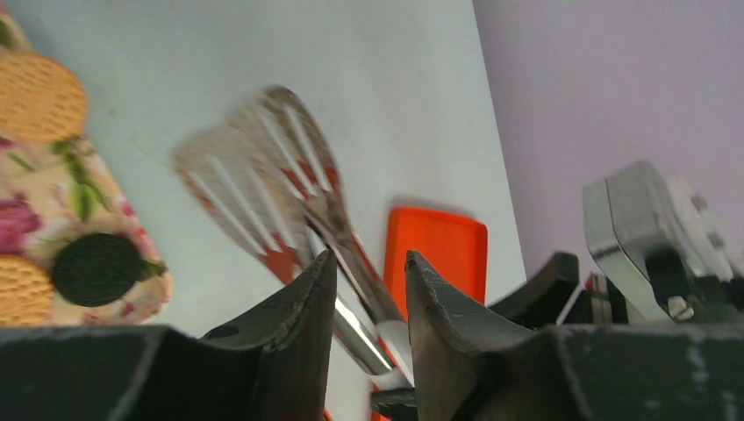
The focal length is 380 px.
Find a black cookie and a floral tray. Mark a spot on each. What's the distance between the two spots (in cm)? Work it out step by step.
Black cookie: pixel (99, 265), depth ≈ 23.2 cm
Floral tray: pixel (63, 202), depth ≈ 22.9 cm
Offset across the image ≈ 4.4 cm
Depth offset = 23.2 − 22.9 = 0.3 cm
Straight-line distance = √(offset across the image² + depth offset²) = √(4.4² + 0.3²) = 4.4 cm
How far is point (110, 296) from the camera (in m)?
0.237
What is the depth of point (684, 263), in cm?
10.3
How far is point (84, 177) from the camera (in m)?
0.235
